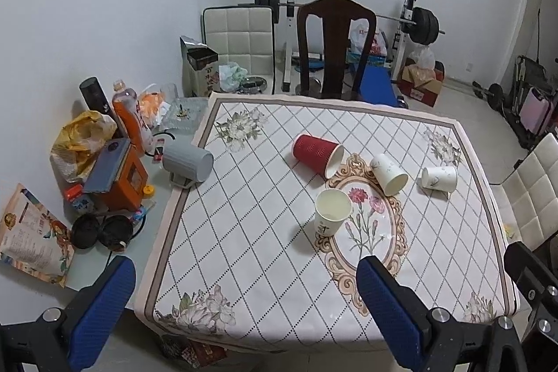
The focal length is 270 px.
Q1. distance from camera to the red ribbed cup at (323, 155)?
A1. Its depth is about 23.6 in.

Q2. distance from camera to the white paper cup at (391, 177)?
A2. Its depth is about 21.9 in.

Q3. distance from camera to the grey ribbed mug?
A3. Its depth is about 24.2 in.

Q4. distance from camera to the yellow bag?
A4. Its depth is about 21.9 in.

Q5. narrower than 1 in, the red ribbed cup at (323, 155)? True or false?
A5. False

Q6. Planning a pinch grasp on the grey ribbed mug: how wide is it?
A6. Close to 4.9 in.

